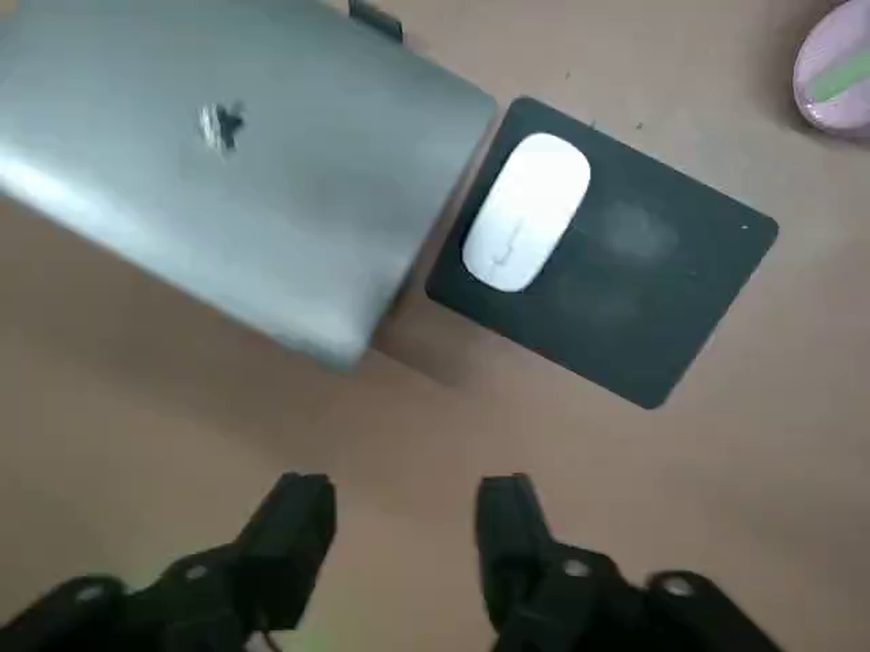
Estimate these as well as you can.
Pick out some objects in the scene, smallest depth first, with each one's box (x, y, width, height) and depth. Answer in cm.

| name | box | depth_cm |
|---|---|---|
| pink round container | [794, 0, 76, 137] | 29.6 |
| silver laptop | [0, 0, 495, 365] | 34.2 |
| white computer mouse | [462, 133, 129, 159] | 35.8 |
| black mouse pad | [427, 98, 351, 311] | 38.2 |

